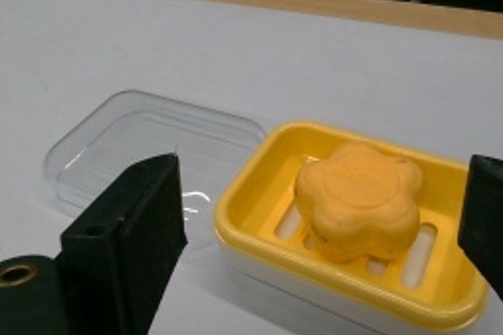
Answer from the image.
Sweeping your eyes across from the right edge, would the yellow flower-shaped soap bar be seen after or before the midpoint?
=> before
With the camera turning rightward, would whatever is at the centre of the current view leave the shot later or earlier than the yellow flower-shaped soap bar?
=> earlier
